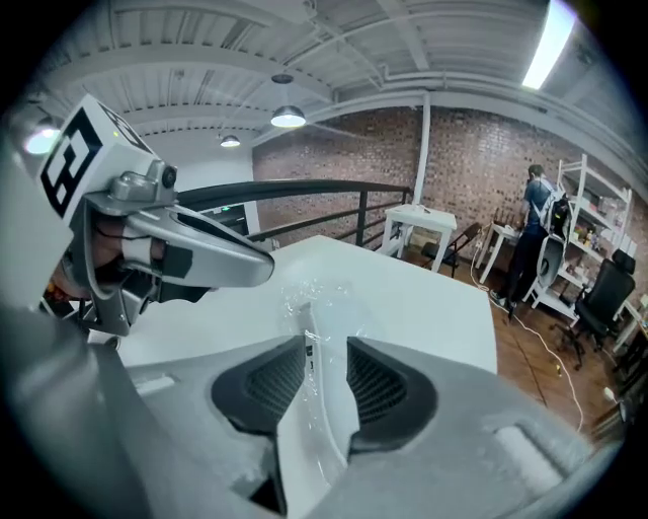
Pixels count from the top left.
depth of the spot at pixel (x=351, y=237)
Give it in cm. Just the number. 328.4
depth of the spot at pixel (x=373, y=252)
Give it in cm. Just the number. 47.9
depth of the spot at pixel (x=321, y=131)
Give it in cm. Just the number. 275.0
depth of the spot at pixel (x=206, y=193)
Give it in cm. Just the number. 40.4
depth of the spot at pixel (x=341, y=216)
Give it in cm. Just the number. 105.9
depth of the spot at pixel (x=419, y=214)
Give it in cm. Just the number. 119.5
